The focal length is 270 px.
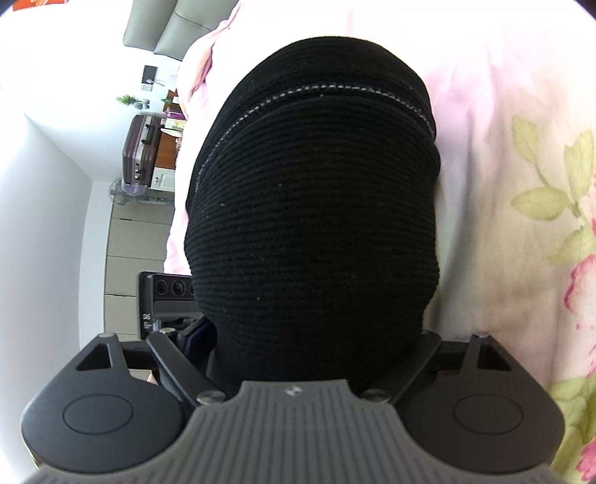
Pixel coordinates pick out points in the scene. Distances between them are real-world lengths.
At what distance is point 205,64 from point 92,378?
3.290 feet

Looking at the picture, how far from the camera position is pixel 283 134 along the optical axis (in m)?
0.084

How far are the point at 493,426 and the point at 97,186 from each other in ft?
11.941

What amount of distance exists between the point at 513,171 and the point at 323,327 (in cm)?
11.6

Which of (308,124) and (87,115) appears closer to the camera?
(308,124)

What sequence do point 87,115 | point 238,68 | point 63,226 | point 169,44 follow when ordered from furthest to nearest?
point 63,226 → point 87,115 → point 169,44 → point 238,68

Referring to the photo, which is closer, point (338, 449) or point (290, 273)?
point (338, 449)

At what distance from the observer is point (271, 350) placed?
83 millimetres

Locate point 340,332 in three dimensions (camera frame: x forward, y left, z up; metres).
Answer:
(0.079, -0.014, -0.023)

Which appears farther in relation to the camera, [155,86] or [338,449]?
[155,86]

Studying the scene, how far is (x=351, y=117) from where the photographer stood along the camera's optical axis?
82 mm

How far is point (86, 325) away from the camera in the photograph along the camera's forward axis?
2457mm

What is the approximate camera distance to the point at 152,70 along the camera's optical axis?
4.317 feet

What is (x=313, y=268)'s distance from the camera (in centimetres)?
8.0

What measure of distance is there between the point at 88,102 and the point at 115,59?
546 millimetres

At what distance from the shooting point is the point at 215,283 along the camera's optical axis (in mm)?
96

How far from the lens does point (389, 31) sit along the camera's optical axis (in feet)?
0.602

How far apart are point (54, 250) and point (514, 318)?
3208mm

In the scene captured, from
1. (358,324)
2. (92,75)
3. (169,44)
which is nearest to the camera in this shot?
(358,324)

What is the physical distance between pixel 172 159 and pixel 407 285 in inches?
80.67

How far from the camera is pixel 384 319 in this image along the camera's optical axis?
8.2 centimetres

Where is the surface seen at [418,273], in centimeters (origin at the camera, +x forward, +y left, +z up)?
(8.7, -4.2, -0.7)

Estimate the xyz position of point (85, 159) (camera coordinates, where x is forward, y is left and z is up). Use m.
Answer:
(2.180, 2.166, 0.974)
